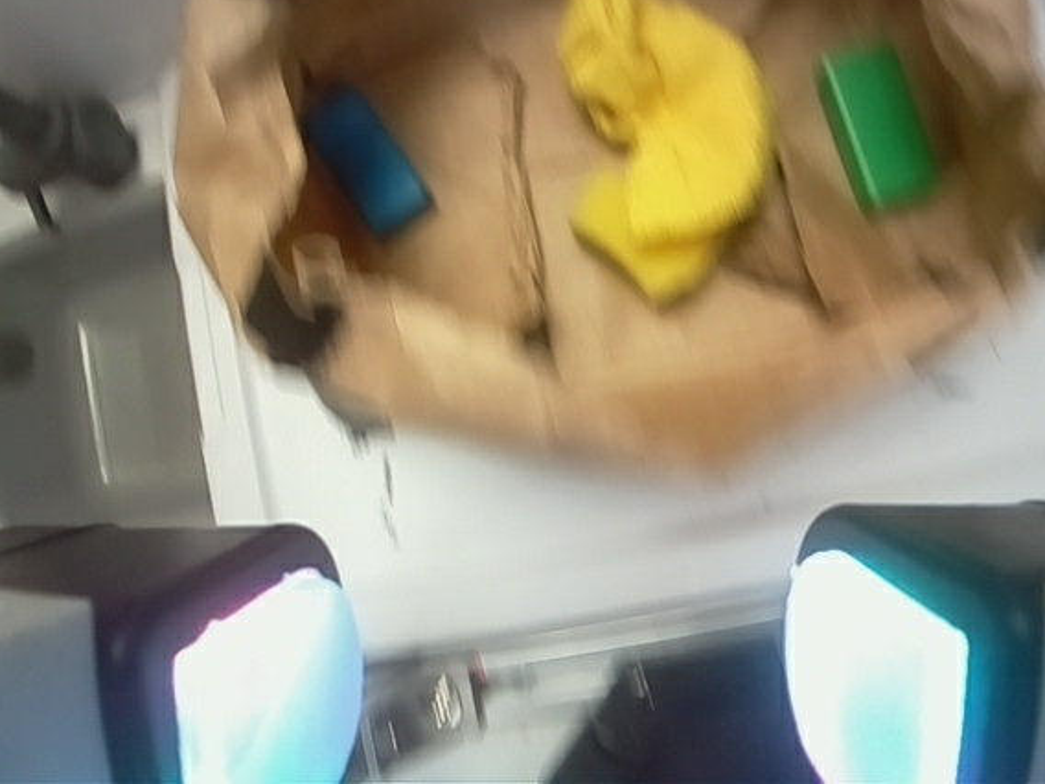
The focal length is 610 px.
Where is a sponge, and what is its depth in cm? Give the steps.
Pixel: (878, 126)
Opposite edges: (835, 142), (918, 113)
Size in the image = sqrt((918 - 835)^2 + (142 - 113)^2) = 88 px
True size: about 3.3 cm
Distance = focal length * true size / size in the image = 610 * 3.3 / 88 = 22.9 cm
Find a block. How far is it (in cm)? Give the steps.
Pixel: (367, 159)
Opposite edges: (335, 180), (394, 139)
Size in the image = sqrt((394 - 335)^2 + (180 - 139)^2) = 72 px
True size: about 3.1 cm
Distance = focal length * true size / size in the image = 610 * 3.1 / 72 = 26.3 cm
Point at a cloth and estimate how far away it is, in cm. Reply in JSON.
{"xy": [666, 131], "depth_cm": 24.3}
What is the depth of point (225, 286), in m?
0.159
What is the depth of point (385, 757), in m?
0.232
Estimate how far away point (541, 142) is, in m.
0.263
